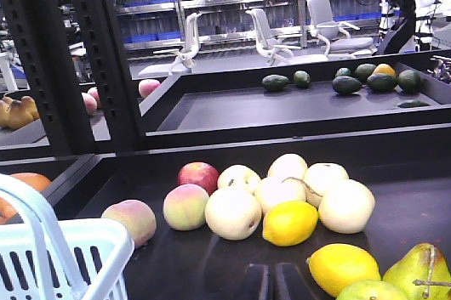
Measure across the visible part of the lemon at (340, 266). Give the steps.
Actual size ≈ 7.4 cm
Endpoints: (313, 277), (371, 255)
Size in the image = √((371 - 313)² + (277 - 255)²) = 62 px
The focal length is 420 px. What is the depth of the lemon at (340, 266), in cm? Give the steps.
Distance from the camera = focal length × actual size / size in the image = 420 × 7.4 / 62 = 50.1 cm
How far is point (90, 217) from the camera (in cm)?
74.2
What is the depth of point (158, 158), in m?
0.859
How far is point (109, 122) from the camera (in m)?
0.858
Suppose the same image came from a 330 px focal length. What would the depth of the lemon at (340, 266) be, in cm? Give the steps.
Distance from the camera = focal length × actual size / size in the image = 330 × 7.4 / 62 = 39.4 cm
